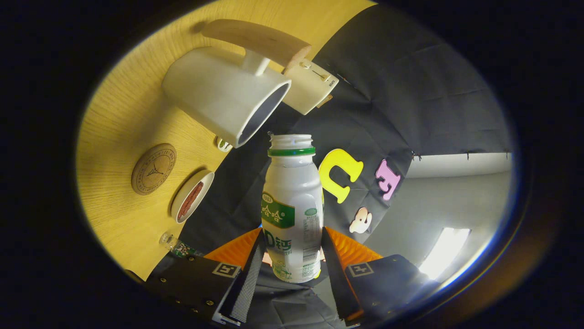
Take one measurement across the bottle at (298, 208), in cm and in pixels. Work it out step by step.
True size ≈ 4.8 cm
Edge pixels: (261, 209), (323, 208)
Size in the image = √((323 − 261)² + (209 − 208)²) = 62 px
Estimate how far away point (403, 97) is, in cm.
77.0
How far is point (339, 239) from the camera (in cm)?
11.0
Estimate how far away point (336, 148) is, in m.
0.96
